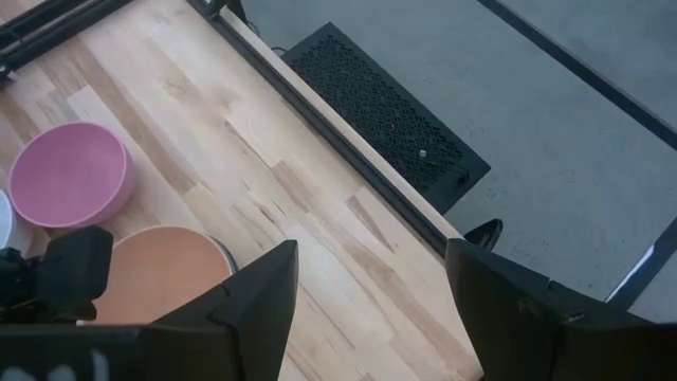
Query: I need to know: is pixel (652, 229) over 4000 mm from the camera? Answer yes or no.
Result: no
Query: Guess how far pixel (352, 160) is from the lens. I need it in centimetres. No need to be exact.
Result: Roughly 53 cm.
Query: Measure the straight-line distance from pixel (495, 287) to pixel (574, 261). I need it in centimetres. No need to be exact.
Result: The distance is about 162 cm.
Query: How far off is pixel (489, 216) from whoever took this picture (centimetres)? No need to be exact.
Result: That's 143 cm.
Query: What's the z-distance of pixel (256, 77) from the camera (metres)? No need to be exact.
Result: It's about 0.59 m away.
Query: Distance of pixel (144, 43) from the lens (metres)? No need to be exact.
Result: The camera is 0.60 m from pixel (144, 43).
